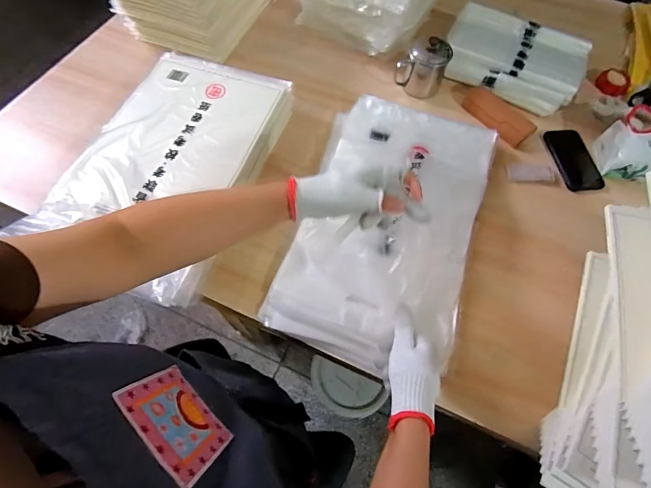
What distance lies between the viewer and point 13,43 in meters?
2.095

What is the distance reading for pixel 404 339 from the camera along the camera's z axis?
443mm

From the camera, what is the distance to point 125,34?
0.898 metres

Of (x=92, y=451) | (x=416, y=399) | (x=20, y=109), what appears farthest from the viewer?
(x=20, y=109)

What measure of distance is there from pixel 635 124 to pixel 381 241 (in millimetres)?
557

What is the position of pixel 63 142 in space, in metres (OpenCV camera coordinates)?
(-0.520, -0.202, 0.720)

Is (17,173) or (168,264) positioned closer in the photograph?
(168,264)

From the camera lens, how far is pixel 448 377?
1.805 ft

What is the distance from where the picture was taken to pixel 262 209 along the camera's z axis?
41.6 centimetres

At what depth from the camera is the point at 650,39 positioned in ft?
2.925

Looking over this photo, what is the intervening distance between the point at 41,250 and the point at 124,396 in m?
0.143

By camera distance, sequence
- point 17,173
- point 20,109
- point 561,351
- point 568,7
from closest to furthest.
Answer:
point 561,351 → point 17,173 → point 20,109 → point 568,7

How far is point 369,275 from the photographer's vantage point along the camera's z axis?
59.9 centimetres

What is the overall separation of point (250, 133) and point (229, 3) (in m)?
0.397

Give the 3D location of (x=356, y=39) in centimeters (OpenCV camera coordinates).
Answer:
(7.2, -48.0, 85.1)

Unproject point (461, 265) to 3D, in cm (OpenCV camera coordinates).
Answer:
(22.8, 3.6, 60.8)

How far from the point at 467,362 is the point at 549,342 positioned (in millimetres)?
134

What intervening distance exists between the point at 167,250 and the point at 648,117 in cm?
88.2

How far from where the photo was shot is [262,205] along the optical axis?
0.415 metres

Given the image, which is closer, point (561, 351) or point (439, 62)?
point (561, 351)

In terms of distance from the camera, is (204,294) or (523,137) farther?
(523,137)

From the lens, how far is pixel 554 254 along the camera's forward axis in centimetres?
63.6

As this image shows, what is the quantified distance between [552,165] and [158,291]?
77.2 centimetres
